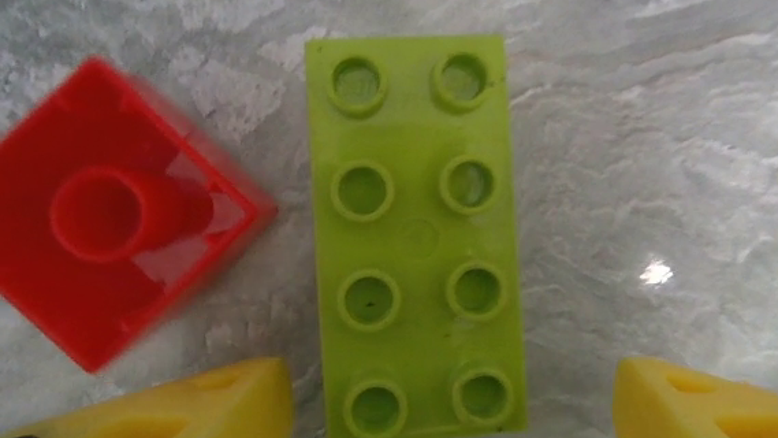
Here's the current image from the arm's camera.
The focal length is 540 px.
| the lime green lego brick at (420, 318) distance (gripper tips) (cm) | 1.9 |
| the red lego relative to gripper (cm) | left 5.0, up 3.3, forward 0.3 |
